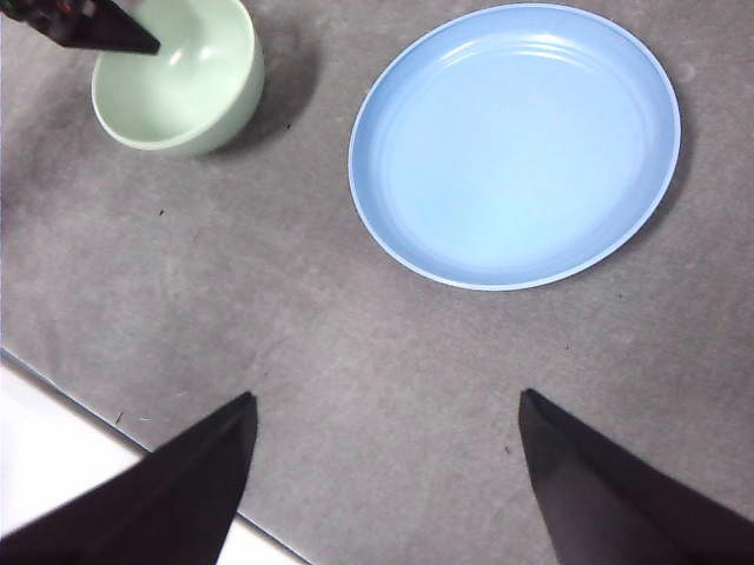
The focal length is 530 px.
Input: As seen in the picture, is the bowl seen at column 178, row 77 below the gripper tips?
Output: No.
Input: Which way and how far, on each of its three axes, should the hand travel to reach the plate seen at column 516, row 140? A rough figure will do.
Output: 9 centimetres right, 3 centimetres up and 26 centimetres forward, gripper frame.
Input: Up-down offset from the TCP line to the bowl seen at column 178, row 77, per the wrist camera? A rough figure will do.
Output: Approximately 7 centimetres up.
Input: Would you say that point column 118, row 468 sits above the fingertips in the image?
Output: No.
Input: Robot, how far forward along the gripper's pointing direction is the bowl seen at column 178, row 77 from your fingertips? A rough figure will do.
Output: About 37 centimetres, forward only.
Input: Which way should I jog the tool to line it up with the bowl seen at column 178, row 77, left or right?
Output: Hmm, left.
